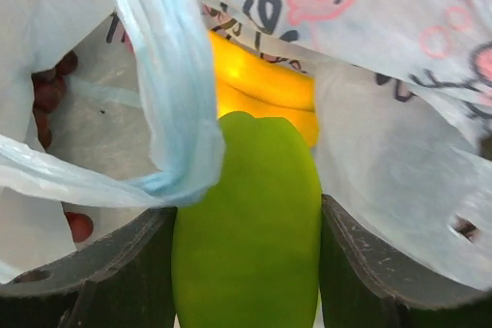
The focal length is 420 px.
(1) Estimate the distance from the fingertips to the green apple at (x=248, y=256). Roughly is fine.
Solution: Around 3 centimetres, I'd say.
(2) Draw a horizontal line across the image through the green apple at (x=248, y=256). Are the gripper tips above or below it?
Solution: In the image, the gripper tips are above the green apple at (x=248, y=256).
